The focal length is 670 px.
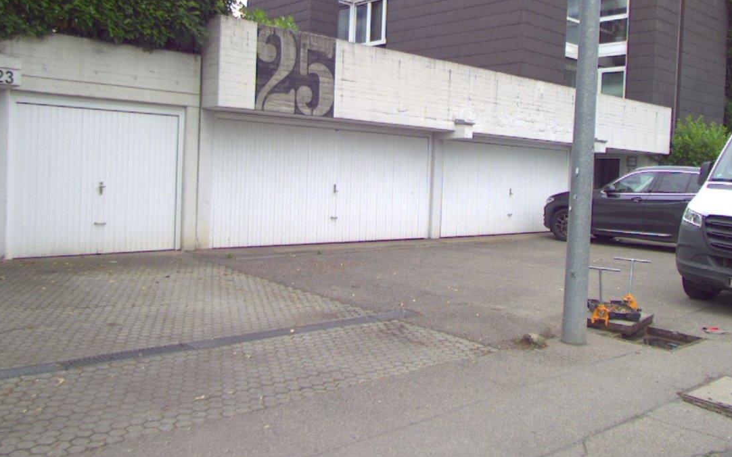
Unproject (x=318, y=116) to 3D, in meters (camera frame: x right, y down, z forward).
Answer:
(-0.85, -1.91, 11.78)

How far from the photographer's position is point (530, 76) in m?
15.1

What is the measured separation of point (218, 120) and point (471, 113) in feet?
18.3

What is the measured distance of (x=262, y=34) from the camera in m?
10.2

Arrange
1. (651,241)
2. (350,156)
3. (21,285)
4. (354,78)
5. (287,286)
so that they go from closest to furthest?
(21,285), (287,286), (354,78), (350,156), (651,241)

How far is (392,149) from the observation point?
518 inches

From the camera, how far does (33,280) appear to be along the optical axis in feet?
23.6

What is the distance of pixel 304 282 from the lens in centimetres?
805

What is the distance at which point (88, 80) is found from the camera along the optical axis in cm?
891

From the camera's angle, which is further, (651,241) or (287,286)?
(651,241)

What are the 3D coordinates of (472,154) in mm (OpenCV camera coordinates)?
(2324, -1579, 14871)

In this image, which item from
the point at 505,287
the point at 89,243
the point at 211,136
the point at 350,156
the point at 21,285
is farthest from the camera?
the point at 350,156

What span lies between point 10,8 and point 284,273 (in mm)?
4811

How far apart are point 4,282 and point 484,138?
1066 centimetres

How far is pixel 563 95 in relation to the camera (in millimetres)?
16051

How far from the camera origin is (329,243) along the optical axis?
11838mm

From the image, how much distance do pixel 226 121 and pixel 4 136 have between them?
3.36 metres

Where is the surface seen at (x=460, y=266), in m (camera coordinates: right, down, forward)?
(1.36, 0.53, 9.94)

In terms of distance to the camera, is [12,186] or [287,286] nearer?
[287,286]

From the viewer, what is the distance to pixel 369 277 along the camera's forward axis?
8.72 m

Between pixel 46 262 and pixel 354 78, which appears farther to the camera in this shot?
pixel 354 78

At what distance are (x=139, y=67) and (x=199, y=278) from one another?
3371 millimetres

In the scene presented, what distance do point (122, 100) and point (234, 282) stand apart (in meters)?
3.39
